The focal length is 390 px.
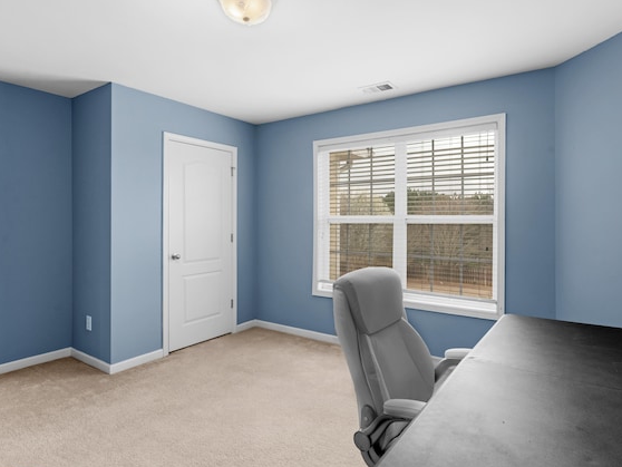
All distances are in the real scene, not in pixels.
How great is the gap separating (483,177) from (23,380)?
13.9 feet

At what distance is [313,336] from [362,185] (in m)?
1.75

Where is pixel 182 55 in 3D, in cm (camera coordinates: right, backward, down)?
(-94, -285, -130)

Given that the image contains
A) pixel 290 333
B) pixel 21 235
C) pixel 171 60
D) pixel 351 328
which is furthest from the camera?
pixel 290 333

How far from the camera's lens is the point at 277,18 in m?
2.32

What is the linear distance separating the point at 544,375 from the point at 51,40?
3.33m

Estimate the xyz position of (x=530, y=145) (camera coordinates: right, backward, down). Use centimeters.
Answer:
(176, -314, -71)

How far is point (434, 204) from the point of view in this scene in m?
3.68

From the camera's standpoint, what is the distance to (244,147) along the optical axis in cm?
474

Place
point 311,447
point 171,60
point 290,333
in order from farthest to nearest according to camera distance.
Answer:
point 290,333
point 171,60
point 311,447

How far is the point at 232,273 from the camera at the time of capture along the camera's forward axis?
463 cm

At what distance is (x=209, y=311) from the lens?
14.3ft

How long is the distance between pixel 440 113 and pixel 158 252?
9.71ft

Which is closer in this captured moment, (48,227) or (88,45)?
(88,45)

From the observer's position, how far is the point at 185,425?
257 centimetres

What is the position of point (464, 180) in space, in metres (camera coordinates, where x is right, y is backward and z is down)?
(1.38, -3.53, -0.48)

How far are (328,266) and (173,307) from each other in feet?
5.53

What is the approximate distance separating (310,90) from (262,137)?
4.47 feet

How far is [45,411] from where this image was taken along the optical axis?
8.99 ft

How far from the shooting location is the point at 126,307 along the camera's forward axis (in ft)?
11.7

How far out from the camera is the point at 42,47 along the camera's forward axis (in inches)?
107

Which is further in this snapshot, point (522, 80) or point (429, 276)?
point (429, 276)
